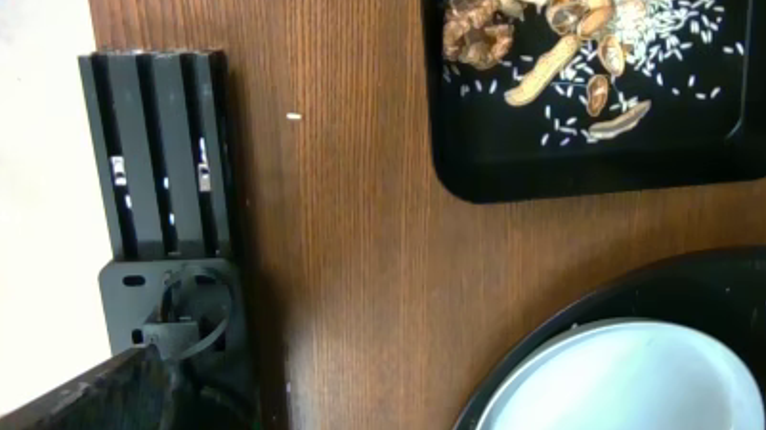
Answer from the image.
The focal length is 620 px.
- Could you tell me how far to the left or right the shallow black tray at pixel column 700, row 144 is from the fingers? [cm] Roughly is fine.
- 13 cm right.
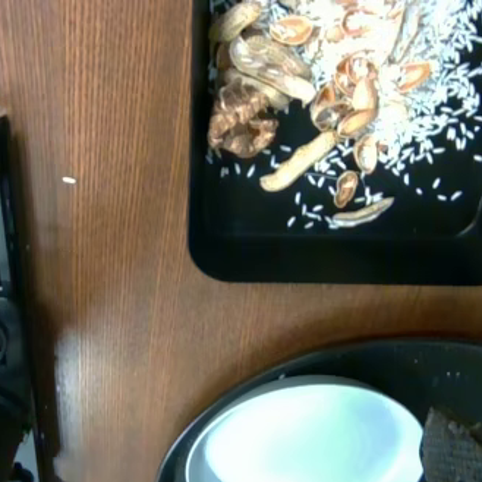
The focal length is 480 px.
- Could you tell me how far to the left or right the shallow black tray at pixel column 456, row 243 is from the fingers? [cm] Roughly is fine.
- 16 cm right.
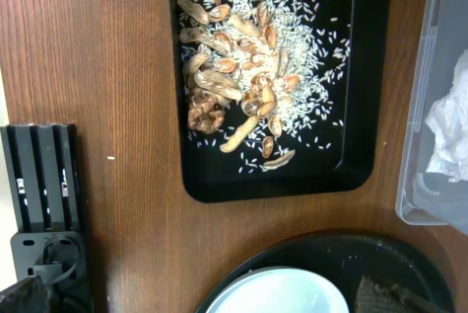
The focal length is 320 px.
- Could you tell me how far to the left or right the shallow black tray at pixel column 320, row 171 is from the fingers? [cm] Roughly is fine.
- 13 cm right.
